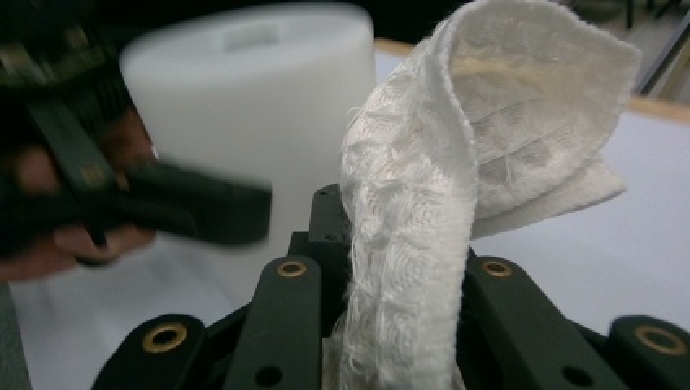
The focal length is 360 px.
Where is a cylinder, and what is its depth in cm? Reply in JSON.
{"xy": [244, 98], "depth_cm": 9.8}
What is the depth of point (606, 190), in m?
0.097
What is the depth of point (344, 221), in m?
0.089
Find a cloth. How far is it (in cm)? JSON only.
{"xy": [432, 203], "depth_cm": 6.8}
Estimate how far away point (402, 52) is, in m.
0.564
